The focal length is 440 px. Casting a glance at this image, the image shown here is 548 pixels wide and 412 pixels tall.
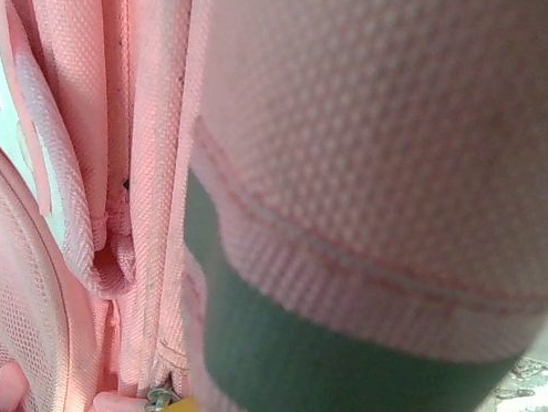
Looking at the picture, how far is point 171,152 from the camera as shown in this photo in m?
0.110

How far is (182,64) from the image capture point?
10.1 centimetres

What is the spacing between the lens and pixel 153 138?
0.110 m

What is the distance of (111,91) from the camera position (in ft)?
0.383

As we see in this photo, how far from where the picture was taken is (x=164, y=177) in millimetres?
113

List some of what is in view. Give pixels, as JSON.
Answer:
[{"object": "green band", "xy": [342, 388]}]

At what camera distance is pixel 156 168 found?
0.368 ft

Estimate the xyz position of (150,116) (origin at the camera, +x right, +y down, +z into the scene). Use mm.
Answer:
(-30, -22, 108)

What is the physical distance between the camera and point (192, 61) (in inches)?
3.94

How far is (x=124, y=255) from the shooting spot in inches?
5.12

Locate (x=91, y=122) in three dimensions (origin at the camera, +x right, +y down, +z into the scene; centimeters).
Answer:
(-4.9, -2.2, 11.7)
